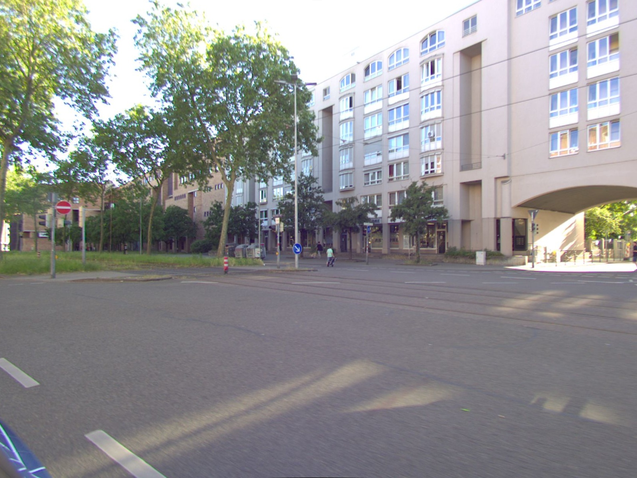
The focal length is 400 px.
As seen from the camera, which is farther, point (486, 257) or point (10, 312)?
point (486, 257)

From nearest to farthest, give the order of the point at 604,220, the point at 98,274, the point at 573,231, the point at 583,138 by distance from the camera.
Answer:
the point at 98,274
the point at 583,138
the point at 573,231
the point at 604,220

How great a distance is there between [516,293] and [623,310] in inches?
119

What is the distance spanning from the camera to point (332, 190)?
45.7 meters

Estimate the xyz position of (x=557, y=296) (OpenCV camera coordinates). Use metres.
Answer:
(6.46, 1.51, 10.71)

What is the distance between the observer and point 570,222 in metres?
36.8

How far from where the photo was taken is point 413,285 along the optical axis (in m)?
13.6

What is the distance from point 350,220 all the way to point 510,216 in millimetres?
12577

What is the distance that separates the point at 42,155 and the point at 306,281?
898 inches

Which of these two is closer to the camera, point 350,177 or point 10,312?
point 10,312

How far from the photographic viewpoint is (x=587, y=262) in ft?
115

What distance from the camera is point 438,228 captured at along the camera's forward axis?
37608mm

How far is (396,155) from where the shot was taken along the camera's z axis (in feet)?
126

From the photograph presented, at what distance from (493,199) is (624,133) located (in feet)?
29.0

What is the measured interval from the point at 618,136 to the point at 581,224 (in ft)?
49.0

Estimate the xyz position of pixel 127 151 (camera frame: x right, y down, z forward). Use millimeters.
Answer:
(-17977, -8001, 37430)

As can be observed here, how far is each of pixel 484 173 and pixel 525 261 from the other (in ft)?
23.9

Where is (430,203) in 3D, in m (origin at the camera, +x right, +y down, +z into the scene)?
(8.52, -2.58, 30.05)

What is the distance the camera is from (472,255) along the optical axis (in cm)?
3049

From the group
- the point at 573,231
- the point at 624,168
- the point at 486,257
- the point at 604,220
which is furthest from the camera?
the point at 604,220

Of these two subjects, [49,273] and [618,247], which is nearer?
[49,273]

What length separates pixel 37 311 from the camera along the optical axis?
335 inches

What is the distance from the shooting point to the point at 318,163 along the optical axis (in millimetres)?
47822
